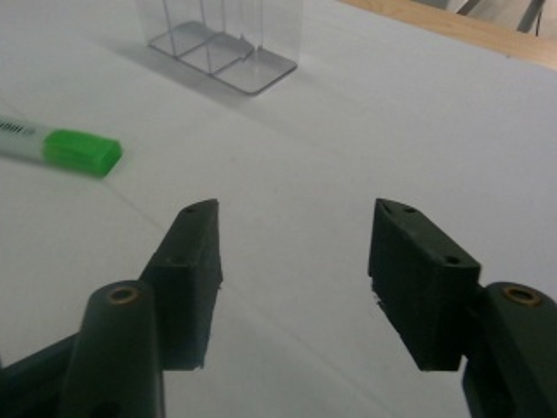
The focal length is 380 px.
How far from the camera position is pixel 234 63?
0.877ft

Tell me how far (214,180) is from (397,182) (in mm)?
108

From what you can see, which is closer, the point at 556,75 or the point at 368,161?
the point at 368,161

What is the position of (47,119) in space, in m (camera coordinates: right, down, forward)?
(-0.162, -0.063, 0.257)

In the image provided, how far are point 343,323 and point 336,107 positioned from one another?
6.27 inches

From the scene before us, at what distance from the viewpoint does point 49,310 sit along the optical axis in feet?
0.555

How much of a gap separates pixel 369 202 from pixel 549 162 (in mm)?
120

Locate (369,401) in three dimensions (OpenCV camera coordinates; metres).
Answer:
(0.036, 0.076, 0.151)

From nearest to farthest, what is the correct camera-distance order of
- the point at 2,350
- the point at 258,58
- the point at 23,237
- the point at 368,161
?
the point at 2,350, the point at 23,237, the point at 368,161, the point at 258,58

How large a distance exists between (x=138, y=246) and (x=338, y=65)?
0.702 ft

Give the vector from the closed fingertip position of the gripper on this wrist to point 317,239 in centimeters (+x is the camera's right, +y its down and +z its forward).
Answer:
(1.6, 0.9, 8.6)

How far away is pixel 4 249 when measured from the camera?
0.189 meters

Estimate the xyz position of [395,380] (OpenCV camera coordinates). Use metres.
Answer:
(0.048, 0.070, 0.156)

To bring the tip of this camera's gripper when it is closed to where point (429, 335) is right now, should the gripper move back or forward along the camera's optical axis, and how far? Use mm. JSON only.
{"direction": "back", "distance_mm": 36}

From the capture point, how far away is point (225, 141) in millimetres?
245

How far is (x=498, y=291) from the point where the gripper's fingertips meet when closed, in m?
0.057

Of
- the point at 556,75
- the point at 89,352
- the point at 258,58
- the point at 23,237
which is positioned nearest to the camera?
the point at 89,352

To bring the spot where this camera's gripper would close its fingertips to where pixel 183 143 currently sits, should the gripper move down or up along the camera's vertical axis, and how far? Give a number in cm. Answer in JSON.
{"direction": "up", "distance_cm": 4.9}

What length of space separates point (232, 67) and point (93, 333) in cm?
24.4

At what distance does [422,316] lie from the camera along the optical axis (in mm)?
78

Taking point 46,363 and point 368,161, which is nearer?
point 46,363

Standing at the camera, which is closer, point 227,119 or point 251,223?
point 251,223

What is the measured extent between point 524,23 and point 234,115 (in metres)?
1.580

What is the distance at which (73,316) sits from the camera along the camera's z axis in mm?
168

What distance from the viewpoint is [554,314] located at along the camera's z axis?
0.210ft

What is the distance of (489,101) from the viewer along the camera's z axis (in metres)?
0.278

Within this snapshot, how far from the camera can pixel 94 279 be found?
7.08 inches
